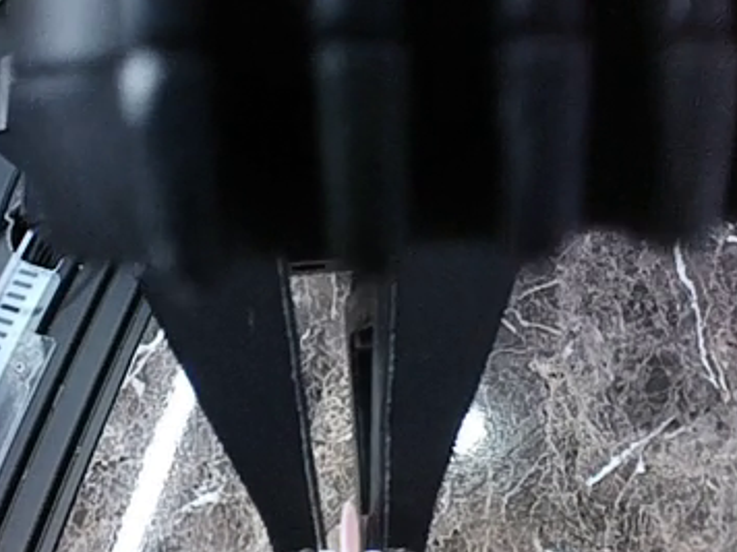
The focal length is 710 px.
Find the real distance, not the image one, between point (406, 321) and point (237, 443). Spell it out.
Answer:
three centimetres
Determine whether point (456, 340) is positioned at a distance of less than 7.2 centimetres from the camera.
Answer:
no
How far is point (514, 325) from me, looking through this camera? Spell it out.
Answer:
fifty-one centimetres
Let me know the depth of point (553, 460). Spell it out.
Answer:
forty-five centimetres
